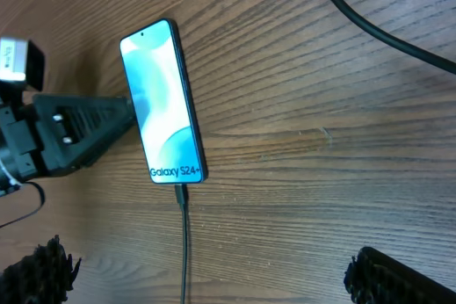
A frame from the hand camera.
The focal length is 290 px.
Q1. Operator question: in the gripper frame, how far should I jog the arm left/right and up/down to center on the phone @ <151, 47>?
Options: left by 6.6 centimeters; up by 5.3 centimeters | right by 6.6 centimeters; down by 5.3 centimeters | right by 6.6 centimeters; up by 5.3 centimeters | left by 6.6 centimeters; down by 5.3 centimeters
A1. left by 6.6 centimeters; up by 5.3 centimeters

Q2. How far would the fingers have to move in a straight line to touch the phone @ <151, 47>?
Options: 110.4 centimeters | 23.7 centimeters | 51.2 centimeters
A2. 23.7 centimeters

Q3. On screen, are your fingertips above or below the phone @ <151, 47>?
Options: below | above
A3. below

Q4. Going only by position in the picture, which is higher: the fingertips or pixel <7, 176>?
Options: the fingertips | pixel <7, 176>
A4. pixel <7, 176>

